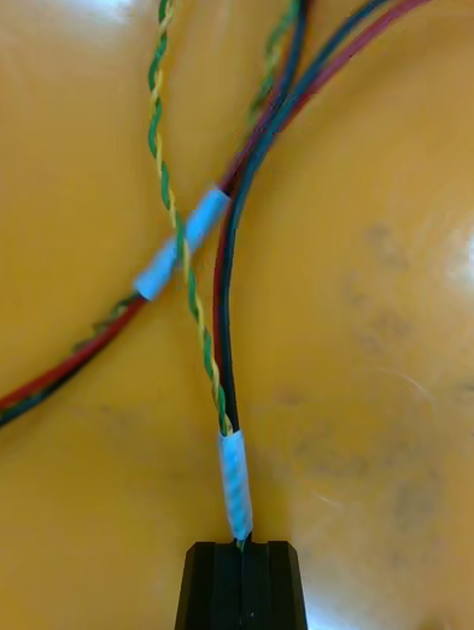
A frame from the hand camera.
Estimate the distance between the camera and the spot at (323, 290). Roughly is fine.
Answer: 9 cm.
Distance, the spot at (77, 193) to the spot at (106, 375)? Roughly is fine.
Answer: 4 cm.
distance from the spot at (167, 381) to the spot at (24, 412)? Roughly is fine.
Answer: 3 cm.
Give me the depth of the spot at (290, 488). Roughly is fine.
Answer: 10 cm.
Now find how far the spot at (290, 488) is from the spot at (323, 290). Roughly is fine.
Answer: 4 cm.
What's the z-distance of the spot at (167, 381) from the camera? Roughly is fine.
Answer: 9 cm.
